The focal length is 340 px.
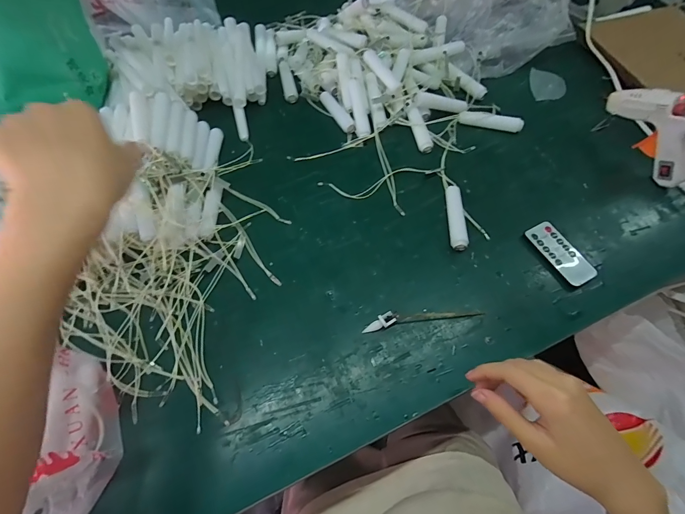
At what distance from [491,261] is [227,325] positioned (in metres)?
0.32

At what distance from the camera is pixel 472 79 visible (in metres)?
0.55

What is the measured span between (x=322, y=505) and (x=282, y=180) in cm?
49.2

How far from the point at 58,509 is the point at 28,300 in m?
0.21

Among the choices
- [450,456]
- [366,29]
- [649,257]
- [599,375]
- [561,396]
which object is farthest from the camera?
[599,375]

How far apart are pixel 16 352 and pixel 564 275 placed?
1.586 feet

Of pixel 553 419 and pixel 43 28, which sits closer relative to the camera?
pixel 553 419

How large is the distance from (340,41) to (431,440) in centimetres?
66.5

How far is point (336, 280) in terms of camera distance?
404mm

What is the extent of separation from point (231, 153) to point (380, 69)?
0.853 feet

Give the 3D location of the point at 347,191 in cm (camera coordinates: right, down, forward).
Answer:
(0.7, -9.0, 46.7)

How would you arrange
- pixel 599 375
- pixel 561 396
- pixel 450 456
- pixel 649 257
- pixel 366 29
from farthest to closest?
1. pixel 599 375
2. pixel 366 29
3. pixel 450 456
4. pixel 649 257
5. pixel 561 396

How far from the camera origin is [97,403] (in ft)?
1.06

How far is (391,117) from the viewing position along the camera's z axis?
0.51 m

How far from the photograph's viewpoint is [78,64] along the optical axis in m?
0.47

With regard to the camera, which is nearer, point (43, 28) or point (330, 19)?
point (43, 28)

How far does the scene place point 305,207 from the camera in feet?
1.50

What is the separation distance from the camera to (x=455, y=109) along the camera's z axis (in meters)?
0.53

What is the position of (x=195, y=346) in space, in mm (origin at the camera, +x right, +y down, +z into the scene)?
(-159, 97, 370)

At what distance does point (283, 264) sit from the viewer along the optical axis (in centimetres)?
41.5

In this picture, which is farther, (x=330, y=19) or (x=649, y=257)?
(x=330, y=19)

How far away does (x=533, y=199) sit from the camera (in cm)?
44.9

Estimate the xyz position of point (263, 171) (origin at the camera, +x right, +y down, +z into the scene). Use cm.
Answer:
(-11.2, -12.1, 48.4)
